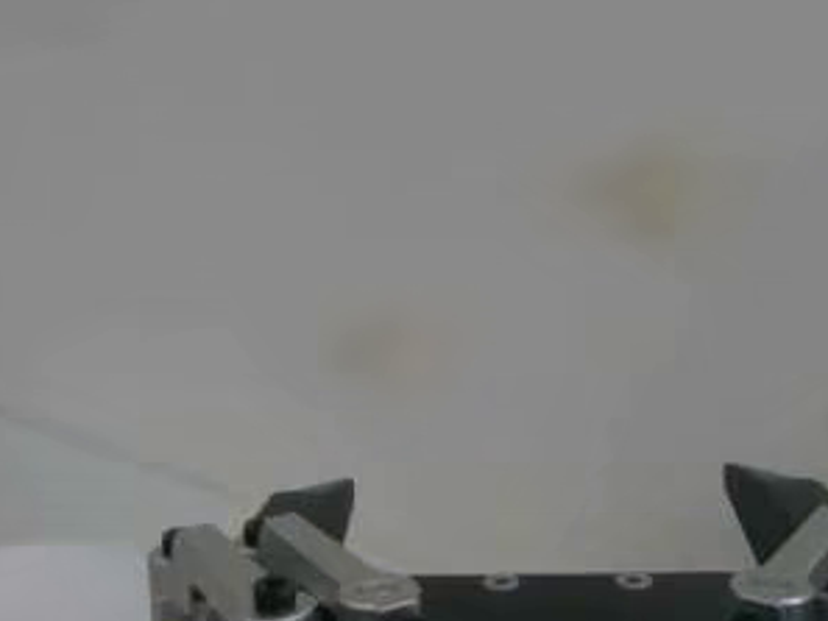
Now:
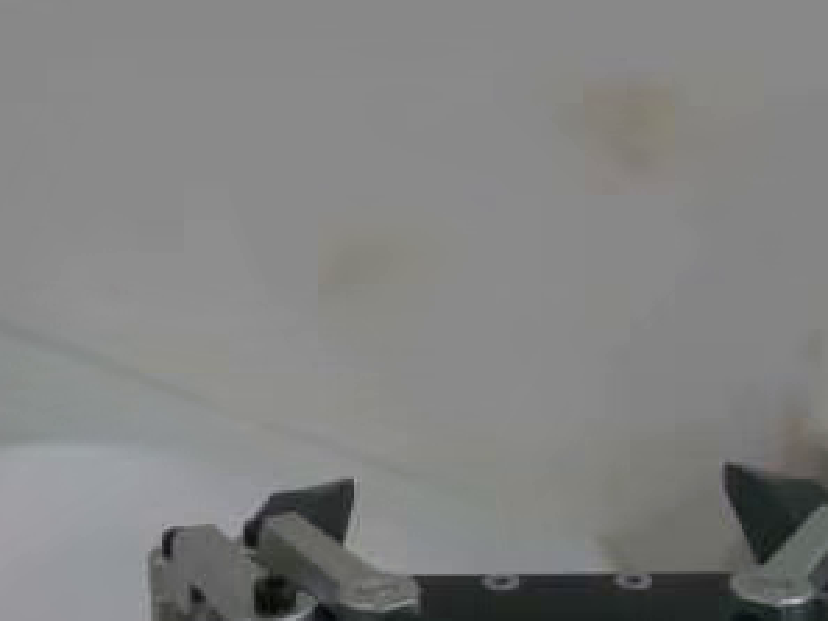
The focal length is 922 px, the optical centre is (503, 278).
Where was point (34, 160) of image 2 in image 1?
[33, 238]
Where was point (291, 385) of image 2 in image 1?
[292, 467]
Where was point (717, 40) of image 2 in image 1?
[729, 110]
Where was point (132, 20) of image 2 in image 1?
[133, 97]
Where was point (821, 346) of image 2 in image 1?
out of view
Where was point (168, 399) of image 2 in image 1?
[165, 483]
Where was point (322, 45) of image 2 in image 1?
[324, 120]
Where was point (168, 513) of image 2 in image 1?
hidden
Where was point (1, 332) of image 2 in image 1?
out of view
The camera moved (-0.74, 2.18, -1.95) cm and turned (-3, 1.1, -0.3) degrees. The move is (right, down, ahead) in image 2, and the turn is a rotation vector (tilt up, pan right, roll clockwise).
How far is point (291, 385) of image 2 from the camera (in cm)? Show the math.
Same point in image 1: (292, 467)
Lens distortion: small
With the camera's turn undone = (292, 467) rotated by (3, -1.1, 0.3) degrees = (274, 417)
Disparity in y = 417 − 385 = 32 px
Pixels from centre = 417 − 278 = 139 px
Depth = (focal length × move down − pixels from centre × move ahead) ÷ disparity = (922 × 2.18 − 139 × (-1.95)) ÷ 32 = (2009.96 − (-271.05)) ÷ 32 = 2281.01 ÷ 32 = 71.3 cm
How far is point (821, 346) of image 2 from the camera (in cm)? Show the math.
Same point in image 1: out of view, so can't triangulate
Depth by eye ≈ 75.3 cm
